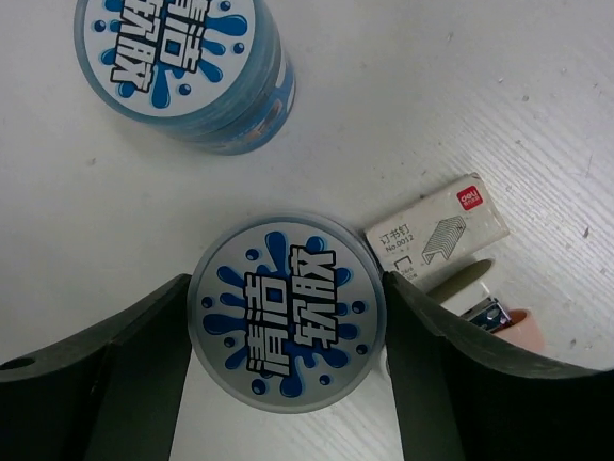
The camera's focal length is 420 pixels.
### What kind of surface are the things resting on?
They are resting on a pale, whitish flat surface with small specks on it.

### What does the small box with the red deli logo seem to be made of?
It seems to be made of thin printed cardboard.

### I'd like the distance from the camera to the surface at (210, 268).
Approximately 0.133 meters

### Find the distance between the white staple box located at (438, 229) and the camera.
Approximately 0.176 meters

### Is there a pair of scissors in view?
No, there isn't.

